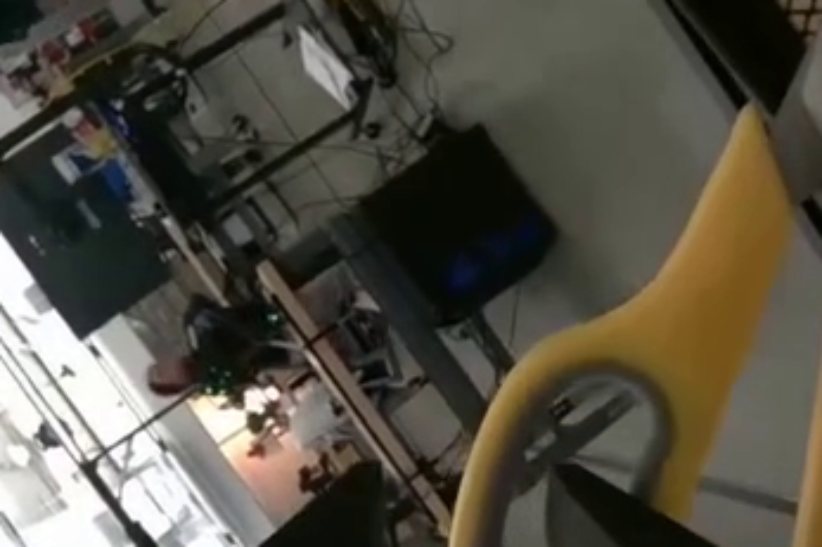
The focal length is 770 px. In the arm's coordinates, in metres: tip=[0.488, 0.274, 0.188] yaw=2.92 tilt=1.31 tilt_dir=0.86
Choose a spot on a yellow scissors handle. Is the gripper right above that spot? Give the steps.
Yellow scissors handle: pixel (671, 342)
Where the gripper would land: (506, 473)
Gap right in the image ≈ -0.005 m, ignoring height (the point only appears right of the landing spot because of the viewpoint)
Gap up in the image ≈ 0.011 m
Image right, in the arm's axes = (cos(yaw), sin(yaw)) = (cos(2.92), sin(2.92)) = (-0.976, 0.220)
Image up, in the arm's axes = (-sin(yaw), cos(yaw)) = (-0.220, -0.976)
Move = gap right · image right + gap up · image up = -0.005 · (-0.976, 0.220) + 0.011 · (-0.220, -0.976) = (0.002, -0.012) m
New position = tip + move = (0.488, 0.274) + (0.002, -0.012) = (0.490, 0.262) m
Length of the move = √(0.002² + (-0.012)²) = 0.012 m
Lined up (within 0.02 m)? 0.012 < 0.02, so yes
